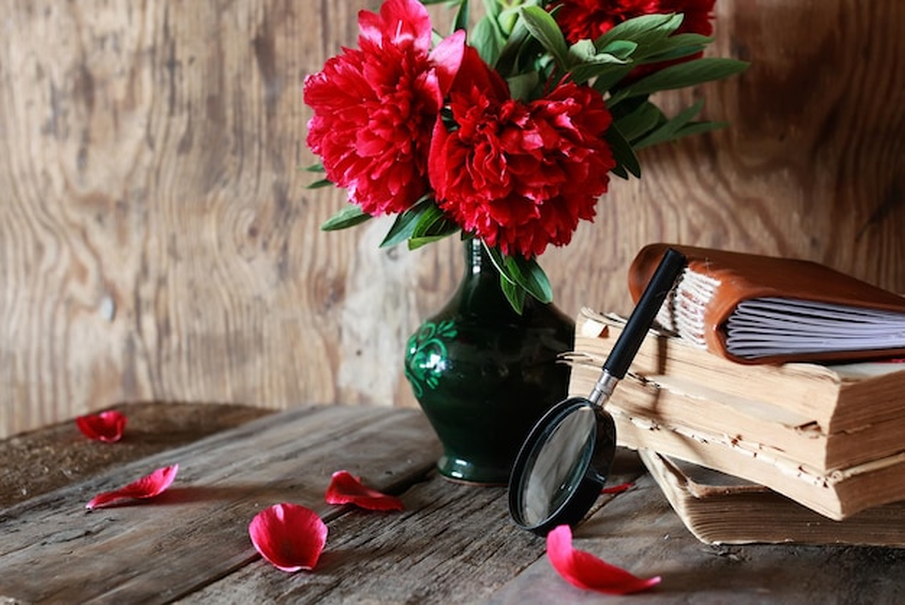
Say whether the red peony flower at pixel (x=521, y=162) sits closer to the lens than the green leaf at pixel (x=681, y=77) does. Yes or no? -> yes
When you look at this photo, can you tell me which of the two, the spot at (x=343, y=329) or the red petal on table at pixel (x=590, y=568), is positioned farther away from the camera that took it? -> the spot at (x=343, y=329)
Compute the depth of the green ceramic vase in camera coordinates. Measure in inches. -> 37.3 inches
Check whether the distance from the camera to the spot at (x=370, y=287) is below 77 inches. Yes or no? -> yes
How much is the distance from the green ceramic vase at pixel (x=486, y=371) to the spot at (x=370, y=287)? Measure in inches. -> 14.3 inches
What's the depth to the black magnifier handle? Measure in inches. -> 33.6 inches
